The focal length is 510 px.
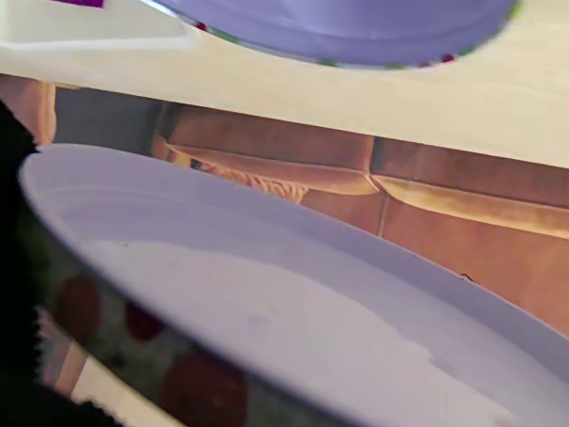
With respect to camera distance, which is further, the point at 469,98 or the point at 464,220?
the point at 464,220

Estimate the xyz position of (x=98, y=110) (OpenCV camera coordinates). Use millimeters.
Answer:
(-343, -190, 930)

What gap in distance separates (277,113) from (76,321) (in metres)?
0.572

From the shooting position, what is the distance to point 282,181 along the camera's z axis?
820mm

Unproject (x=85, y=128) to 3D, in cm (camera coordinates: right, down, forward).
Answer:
(-36.5, -15.6, 92.4)

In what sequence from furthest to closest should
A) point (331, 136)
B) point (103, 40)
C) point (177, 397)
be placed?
point (331, 136) > point (103, 40) > point (177, 397)

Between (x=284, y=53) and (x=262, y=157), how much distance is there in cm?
65.7

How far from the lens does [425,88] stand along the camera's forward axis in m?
0.405

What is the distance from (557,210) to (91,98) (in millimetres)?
771

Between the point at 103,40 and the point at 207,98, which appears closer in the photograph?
the point at 103,40

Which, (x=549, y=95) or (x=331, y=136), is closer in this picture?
(x=549, y=95)

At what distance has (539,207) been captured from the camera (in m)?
0.614

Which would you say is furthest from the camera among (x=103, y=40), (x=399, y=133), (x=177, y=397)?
(x=399, y=133)

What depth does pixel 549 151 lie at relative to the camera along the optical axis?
472 millimetres

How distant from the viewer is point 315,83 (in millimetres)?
475

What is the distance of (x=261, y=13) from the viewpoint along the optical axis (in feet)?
0.617

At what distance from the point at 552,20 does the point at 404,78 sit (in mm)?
150

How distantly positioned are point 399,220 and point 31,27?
19.62 inches

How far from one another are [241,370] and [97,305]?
0.069ft

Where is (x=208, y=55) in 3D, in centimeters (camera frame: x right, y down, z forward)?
(-7.2, -14.9, 48.3)

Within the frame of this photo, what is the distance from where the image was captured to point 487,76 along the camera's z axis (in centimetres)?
34.9

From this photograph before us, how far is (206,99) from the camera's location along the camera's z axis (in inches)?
25.79

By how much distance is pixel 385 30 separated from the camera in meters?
0.175
